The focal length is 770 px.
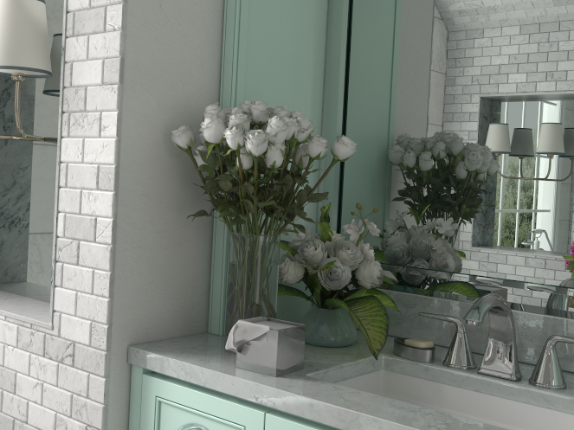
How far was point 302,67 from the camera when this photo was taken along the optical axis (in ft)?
7.72

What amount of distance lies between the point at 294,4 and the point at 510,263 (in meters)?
0.97

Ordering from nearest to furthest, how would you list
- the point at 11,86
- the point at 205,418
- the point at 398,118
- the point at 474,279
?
the point at 205,418
the point at 474,279
the point at 398,118
the point at 11,86

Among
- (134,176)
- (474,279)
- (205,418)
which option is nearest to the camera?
(205,418)

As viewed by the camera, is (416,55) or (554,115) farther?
(416,55)

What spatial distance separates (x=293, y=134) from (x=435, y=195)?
560mm

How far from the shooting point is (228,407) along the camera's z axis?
1745 millimetres

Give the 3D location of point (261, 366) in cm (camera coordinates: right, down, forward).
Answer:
(-6, 35, 177)

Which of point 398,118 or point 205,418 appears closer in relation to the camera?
point 205,418

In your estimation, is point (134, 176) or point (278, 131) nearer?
point (278, 131)

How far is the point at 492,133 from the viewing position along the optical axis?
6.95 ft

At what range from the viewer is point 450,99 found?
2.19 m

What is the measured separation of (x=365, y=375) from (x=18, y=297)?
1.15m

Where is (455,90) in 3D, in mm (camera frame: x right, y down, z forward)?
(471, -350, 2183)

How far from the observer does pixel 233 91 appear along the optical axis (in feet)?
6.93

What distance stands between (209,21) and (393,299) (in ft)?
3.17

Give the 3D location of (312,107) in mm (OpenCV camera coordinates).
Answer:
(78, -336, 2403)

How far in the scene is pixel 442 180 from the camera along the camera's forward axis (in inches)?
87.0

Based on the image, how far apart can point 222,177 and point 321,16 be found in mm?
806

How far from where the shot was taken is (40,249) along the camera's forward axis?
239 centimetres

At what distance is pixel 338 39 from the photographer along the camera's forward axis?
241 centimetres

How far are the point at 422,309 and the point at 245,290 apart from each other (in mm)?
590

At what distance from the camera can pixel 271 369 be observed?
1751mm
